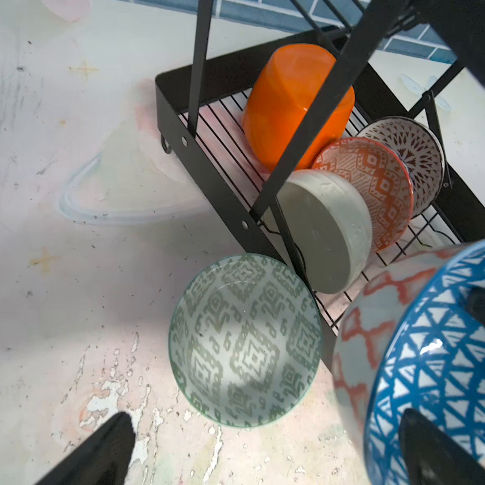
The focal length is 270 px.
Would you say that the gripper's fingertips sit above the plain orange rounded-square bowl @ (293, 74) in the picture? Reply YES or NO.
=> NO
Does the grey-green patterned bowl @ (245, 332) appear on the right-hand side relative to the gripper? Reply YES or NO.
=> NO
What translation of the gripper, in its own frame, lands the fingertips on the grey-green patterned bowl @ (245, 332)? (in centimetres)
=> 1.2 cm left, 5.7 cm down, 11.4 cm forward
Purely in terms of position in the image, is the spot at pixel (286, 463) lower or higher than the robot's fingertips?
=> lower
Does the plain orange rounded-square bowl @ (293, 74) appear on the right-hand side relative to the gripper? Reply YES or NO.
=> YES
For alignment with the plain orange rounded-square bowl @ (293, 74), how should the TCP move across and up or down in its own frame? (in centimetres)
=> 3.1 cm right, 12.1 cm up
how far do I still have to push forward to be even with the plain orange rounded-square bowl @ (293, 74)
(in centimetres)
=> about 23.3 cm
